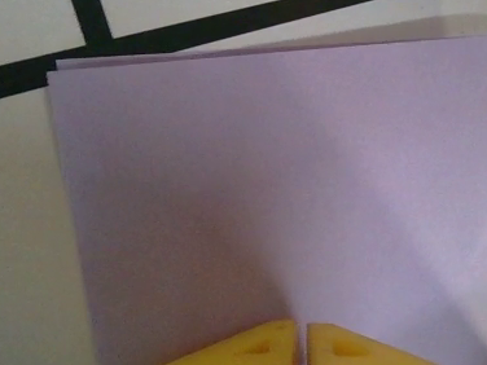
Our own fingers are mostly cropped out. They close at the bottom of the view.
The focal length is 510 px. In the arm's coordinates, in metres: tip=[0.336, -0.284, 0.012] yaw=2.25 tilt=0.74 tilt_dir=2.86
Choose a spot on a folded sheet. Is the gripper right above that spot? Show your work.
Folded sheet: at (294, 171)
Spot straight below the gripper: (292, 343)
Offset right in the picture ~ 0.000 m
Offset up in the picture ~ 0.032 m
Picture right, in the arm's axes = (cos(yaw), sin(yaw)) = (cos(2.25), sin(2.25)) = (-0.628, 0.778)
Picture up, in the arm's axes = (-sin(yaw), cos(yaw)) = (-0.778, -0.628)
Move = offset right * picture right + offset up * picture up = 0.000 * (-0.628, 0.778) + 0.032 * (-0.778, -0.628) = (-0.025, -0.020) m
Target = tip + move = (0.336, -0.284) + (-0.025, -0.020) = (0.311, -0.304) m
Length of the move = sqrt((-0.025)**2 + (-0.020)**2) = 0.032 m
Lined up (within 0.02 m)? 0.032 >= 0.02, so no
